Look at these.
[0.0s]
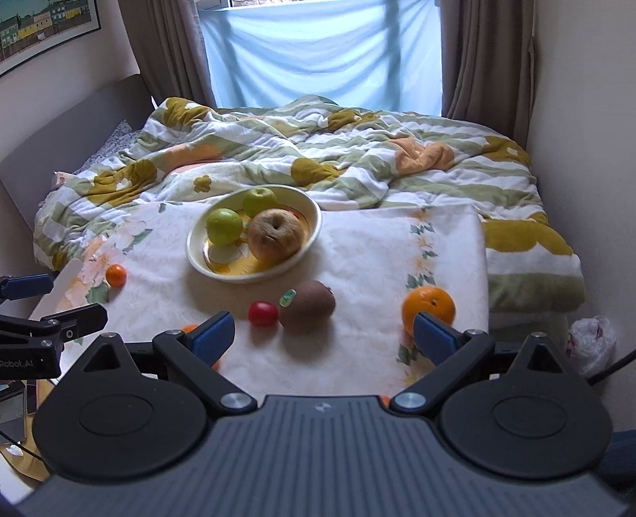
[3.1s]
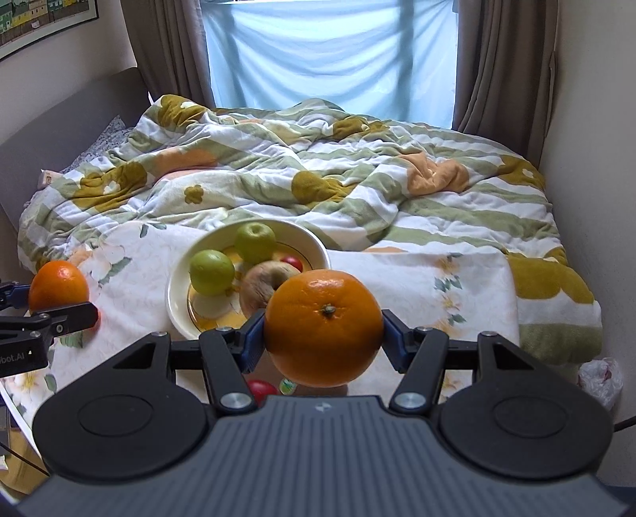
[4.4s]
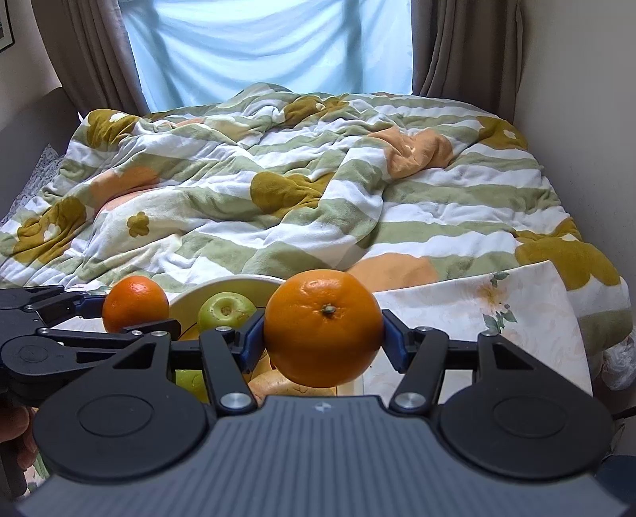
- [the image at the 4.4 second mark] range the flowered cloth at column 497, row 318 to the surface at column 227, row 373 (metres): 0.26
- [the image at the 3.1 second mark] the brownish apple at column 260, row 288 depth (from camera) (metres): 0.27
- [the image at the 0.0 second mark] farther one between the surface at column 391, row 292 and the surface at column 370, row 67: surface at column 370, row 67
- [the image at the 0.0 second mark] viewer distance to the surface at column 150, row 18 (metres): 1.06
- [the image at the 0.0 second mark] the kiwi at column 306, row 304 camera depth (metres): 0.29
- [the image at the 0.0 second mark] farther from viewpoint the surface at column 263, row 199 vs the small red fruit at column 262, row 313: surface at column 263, row 199
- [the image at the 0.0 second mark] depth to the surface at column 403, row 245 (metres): 0.39
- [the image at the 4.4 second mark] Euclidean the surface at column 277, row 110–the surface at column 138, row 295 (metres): 0.88
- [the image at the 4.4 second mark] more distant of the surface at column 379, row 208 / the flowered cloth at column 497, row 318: surface at column 379, row 208
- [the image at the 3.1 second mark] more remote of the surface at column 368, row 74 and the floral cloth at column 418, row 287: surface at column 368, row 74
